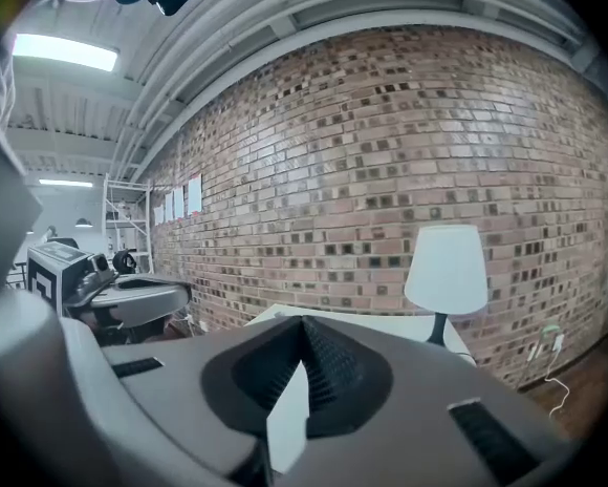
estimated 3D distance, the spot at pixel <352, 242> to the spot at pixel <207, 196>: 99.1 cm
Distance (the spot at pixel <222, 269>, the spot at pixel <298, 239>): 58.1 cm
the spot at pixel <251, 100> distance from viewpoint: 76.4 cm
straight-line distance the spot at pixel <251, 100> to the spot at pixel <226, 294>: 128.6 cm
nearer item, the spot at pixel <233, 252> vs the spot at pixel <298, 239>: the spot at pixel <298, 239>
